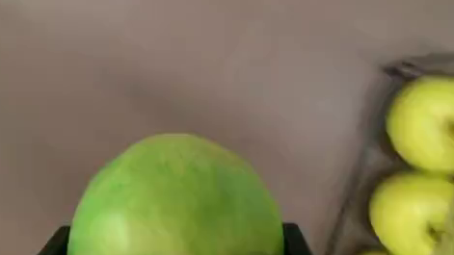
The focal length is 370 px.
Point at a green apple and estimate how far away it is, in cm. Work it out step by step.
Position in the image: (444, 126)
Endpoints: (446, 77), (446, 174)
Span in the image = 174 - 77 = 97 px
Physical span ≈ 11.0 cm
Depth = focal length · physical span / span in the image = 370 · 11.0 / 97 = 42.0 cm
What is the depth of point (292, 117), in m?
0.537
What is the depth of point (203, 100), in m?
0.567
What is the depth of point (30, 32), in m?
0.636
